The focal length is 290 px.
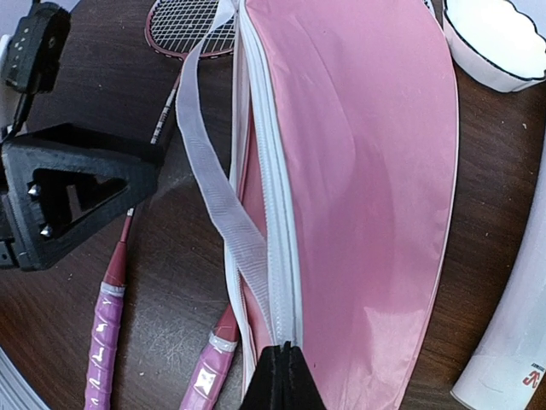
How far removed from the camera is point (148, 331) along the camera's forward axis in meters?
0.231

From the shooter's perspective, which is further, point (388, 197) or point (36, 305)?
point (36, 305)

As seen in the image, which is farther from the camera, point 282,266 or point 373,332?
point 373,332

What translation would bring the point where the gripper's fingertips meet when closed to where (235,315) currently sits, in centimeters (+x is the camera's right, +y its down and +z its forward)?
(-3.3, 3.0, 11.5)

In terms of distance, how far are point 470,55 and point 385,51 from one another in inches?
3.49

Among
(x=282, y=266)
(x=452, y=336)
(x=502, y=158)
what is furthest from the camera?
(x=502, y=158)

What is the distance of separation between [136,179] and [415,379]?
249 mm

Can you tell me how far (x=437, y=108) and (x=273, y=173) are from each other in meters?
0.212

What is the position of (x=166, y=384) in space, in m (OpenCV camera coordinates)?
(-0.102, 0.167, 0.217)

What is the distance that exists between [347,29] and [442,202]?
7.71 inches

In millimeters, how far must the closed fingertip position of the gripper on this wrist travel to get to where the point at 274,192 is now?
62

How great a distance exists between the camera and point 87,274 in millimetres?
253

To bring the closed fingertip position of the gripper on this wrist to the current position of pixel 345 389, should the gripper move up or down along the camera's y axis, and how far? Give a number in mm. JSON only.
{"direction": "down", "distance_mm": 88}

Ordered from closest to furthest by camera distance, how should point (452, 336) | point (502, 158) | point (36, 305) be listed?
point (452, 336) → point (502, 158) → point (36, 305)

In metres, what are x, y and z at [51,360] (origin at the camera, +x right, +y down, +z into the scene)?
(-0.270, 0.187, 0.237)

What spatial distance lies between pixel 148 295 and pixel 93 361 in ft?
0.302

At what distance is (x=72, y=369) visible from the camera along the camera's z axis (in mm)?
231

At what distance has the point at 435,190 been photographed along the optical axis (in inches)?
8.80

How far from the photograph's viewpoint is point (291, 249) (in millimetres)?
105

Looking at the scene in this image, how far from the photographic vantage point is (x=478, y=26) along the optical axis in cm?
24.5

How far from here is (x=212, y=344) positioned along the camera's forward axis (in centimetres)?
20.3

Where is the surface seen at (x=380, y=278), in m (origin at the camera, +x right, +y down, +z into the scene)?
(0.081, 0.058, 0.211)

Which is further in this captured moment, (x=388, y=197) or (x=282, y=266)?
(x=388, y=197)

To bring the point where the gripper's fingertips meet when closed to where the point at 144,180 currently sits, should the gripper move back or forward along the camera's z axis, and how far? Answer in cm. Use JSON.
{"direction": "forward", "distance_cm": 4.0}

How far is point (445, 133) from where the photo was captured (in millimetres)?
233

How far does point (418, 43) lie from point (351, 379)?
1.058ft

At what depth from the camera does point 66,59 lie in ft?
1.135
